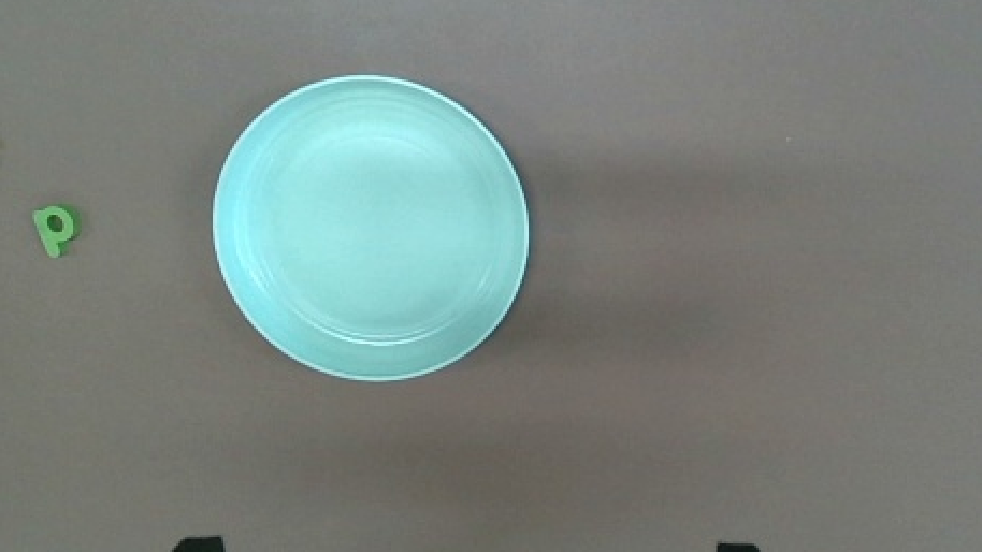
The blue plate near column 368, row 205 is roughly 20 cm across.
